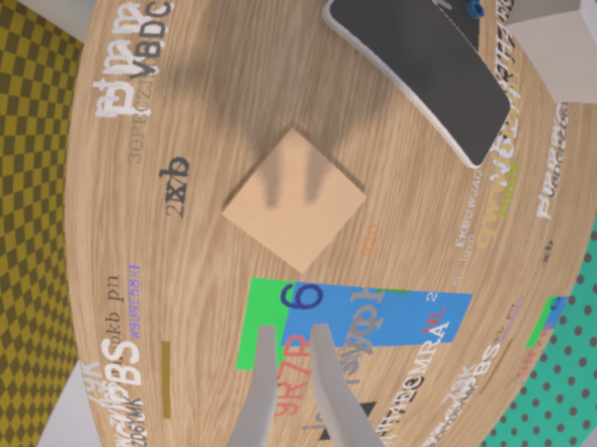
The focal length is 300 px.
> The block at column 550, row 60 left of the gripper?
No
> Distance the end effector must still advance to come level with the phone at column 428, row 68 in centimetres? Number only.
10.3
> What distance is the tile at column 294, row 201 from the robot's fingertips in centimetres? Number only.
7.7
